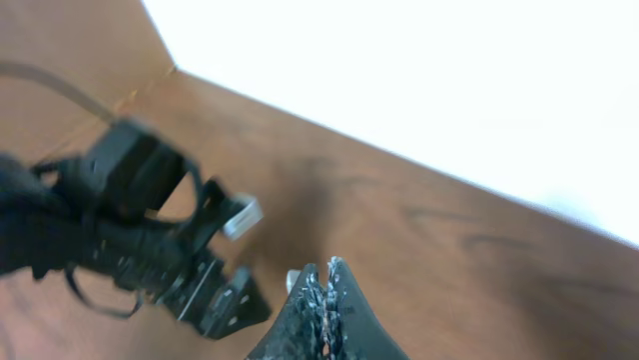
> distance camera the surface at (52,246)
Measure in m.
0.204
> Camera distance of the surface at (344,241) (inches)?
18.8
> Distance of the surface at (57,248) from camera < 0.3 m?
yes
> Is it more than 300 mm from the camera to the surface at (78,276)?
yes
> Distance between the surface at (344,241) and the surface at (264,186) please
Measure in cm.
17.6
